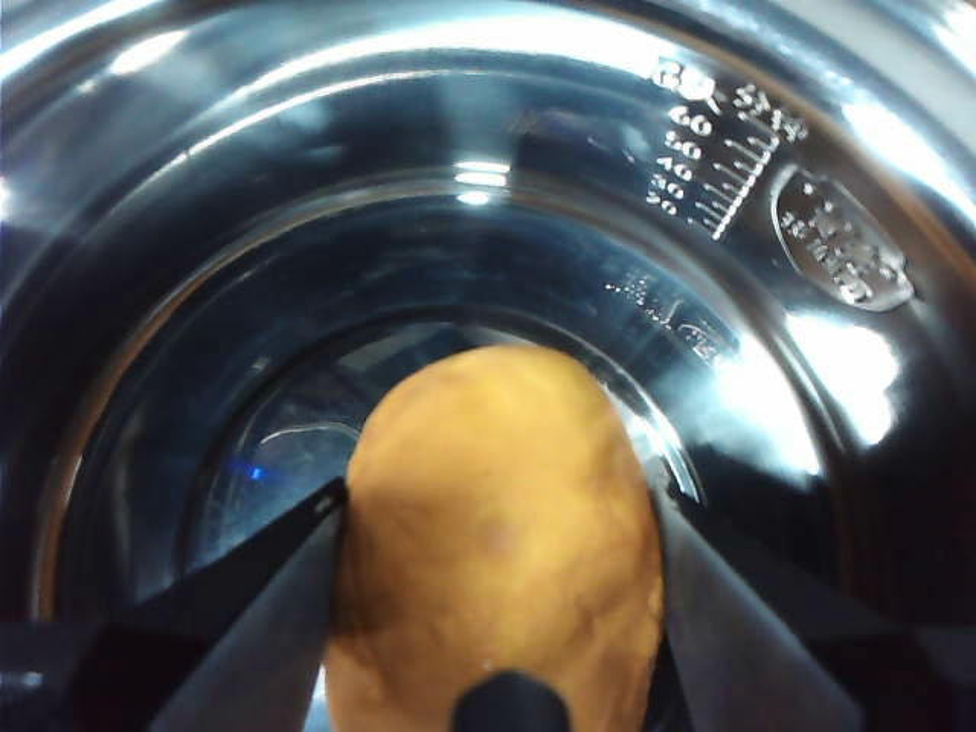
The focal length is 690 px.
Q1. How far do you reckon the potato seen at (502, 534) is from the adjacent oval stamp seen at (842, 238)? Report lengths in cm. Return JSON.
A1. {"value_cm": 7.2}

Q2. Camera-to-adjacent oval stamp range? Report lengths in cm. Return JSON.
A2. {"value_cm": 11.2}

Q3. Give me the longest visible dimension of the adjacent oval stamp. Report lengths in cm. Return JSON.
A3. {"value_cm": 2.7}

